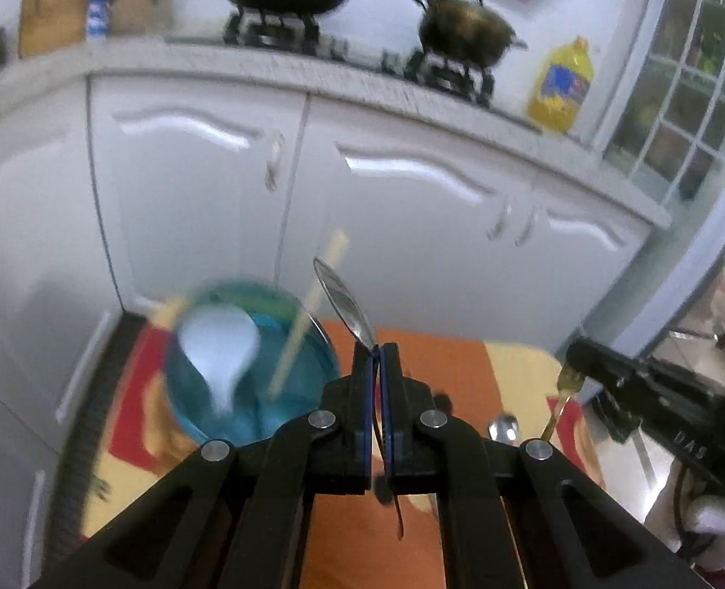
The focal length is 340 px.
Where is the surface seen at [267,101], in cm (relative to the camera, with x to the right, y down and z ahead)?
(-15.6, -30.9, 47.1)

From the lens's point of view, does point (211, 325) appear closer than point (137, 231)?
Yes

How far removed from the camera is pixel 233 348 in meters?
0.23

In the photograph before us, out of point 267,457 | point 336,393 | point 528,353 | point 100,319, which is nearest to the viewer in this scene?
point 267,457

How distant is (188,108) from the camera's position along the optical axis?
1.521 feet

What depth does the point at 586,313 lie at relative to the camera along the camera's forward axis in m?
0.87

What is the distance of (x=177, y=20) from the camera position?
706 millimetres

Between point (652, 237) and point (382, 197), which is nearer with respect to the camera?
point (382, 197)

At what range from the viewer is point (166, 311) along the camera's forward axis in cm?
36.3

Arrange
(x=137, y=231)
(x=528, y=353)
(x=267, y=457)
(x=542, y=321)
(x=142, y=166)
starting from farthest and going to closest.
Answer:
(x=542, y=321), (x=137, y=231), (x=142, y=166), (x=528, y=353), (x=267, y=457)

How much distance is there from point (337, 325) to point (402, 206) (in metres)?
0.30

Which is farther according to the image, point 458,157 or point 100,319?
point 100,319

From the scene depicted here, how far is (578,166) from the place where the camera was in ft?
1.72

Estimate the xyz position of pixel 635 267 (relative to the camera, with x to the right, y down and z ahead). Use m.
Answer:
(0.800, -0.066, 0.763)

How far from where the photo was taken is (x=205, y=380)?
0.23 meters

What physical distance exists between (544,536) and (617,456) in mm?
1130

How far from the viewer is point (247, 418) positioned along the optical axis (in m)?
0.22

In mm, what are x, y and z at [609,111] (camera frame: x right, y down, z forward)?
(862, -624, 822)

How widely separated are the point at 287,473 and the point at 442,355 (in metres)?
0.39

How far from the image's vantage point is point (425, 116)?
1.563ft

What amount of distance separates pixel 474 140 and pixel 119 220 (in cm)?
75.6

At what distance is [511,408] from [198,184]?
0.64 m

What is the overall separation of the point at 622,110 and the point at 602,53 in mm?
242
